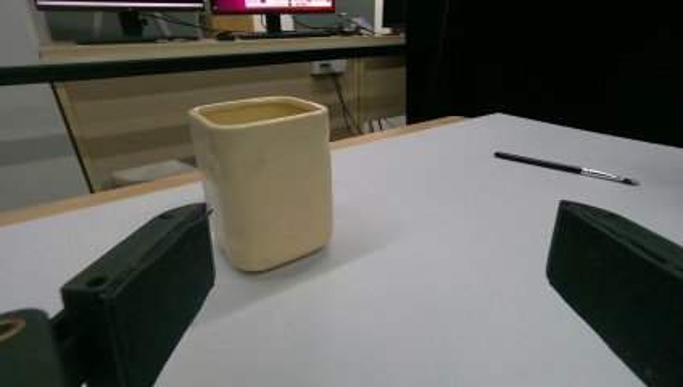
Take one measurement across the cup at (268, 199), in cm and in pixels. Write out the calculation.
True span ≈ 13.2 cm
Opposite edges: (256, 98), (277, 264)
Span in pixels = √((277 − 256)² + (264 − 98)²) = 167 px
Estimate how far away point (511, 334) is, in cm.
19.8
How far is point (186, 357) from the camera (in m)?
0.190
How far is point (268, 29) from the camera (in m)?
1.817
